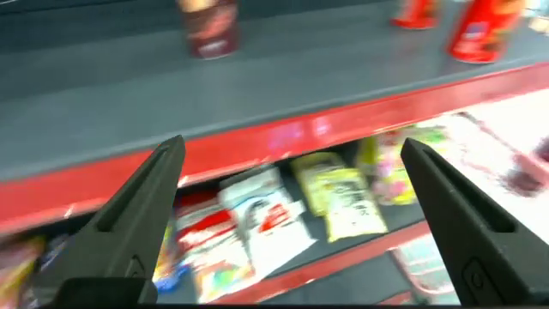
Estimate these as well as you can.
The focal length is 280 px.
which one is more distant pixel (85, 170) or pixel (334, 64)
Pixel (334, 64) lies farther out.
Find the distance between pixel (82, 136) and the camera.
The camera is 27.4 centimeters from pixel (82, 136).
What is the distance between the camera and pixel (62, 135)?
27.7 centimeters, roughly.
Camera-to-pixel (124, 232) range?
The depth is 7.9 centimeters.
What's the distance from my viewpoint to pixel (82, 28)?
Depth: 43.0 centimeters.
